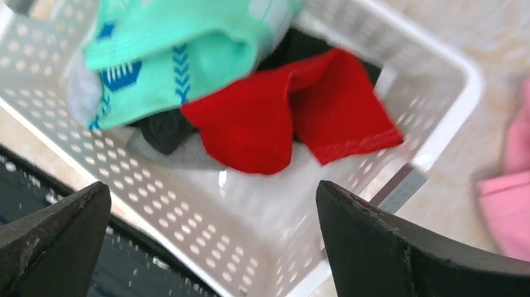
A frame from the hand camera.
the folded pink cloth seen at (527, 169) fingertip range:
25 cm.
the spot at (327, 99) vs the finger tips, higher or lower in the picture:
Higher.
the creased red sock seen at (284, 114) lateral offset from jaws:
Right: 4 cm.
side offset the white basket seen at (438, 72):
Right: 14 cm.
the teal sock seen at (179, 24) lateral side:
Left.
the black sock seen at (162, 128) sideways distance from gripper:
Left: 4 cm.
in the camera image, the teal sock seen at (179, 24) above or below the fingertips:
Above.
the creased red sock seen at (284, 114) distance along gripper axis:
7 cm.
